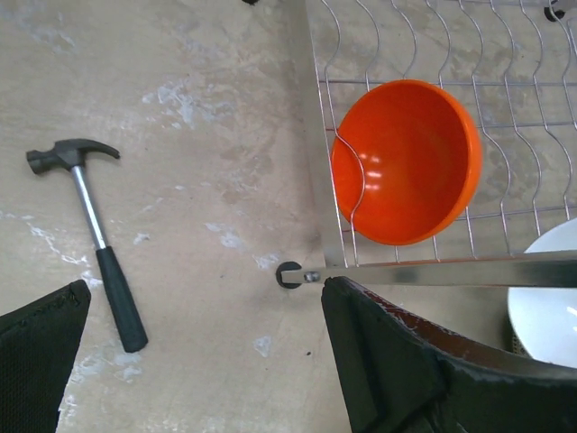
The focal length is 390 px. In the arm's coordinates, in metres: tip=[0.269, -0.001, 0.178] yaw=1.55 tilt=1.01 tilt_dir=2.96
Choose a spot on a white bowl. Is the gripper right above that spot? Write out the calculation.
White bowl: pixel (560, 316)
Going straight down, the gripper lands at: (168, 283)
Gap right in the picture ≈ 0.347 m
Gap up in the picture ≈ -0.028 m
Picture right, in the arm's axes = (cos(yaw), sin(yaw)) = (cos(1.55), sin(1.55)) = (0.021, 1.000)
Picture up, in the arm's axes = (-sin(yaw), cos(yaw)) = (-1.000, 0.021)
Move = gap right × picture right + gap up × picture up = 0.347 × (0.021, 1.000) + (-0.028) × (-1.000, 0.021) = (0.035, 0.346) m
New position = tip + move = (0.269, -0.001) + (0.035, 0.346) = (0.304, 0.345) m
Length of the move = √(0.035² + 0.346²) = 0.348 m
Lined up (within 0.02 m)? 0.348 ≥ 0.02, so no
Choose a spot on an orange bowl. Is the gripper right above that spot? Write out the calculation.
Orange bowl: pixel (408, 130)
Going straight down, the gripper lands at: (168, 283)
Gap right in the picture ≈ 0.157 m
Gap up in the picture ≈ 0.108 m
Picture right, in the arm's axes = (cos(yaw), sin(yaw)) = (cos(1.55), sin(1.55)) = (0.021, 1.000)
Picture up, in the arm's axes = (-sin(yaw), cos(yaw)) = (-1.000, 0.021)
Move = gap right × picture right + gap up × picture up = 0.157 × (0.021, 1.000) + 0.108 × (-1.000, 0.021) = (-0.105, 0.159) m
New position = tip + move = (0.269, -0.001) + (-0.105, 0.159) = (0.164, 0.158) m
Length of the move = √((-0.105)² + 0.159²) = 0.191 m
Lined up (within 0.02 m)? 0.191 ≥ 0.02, so no
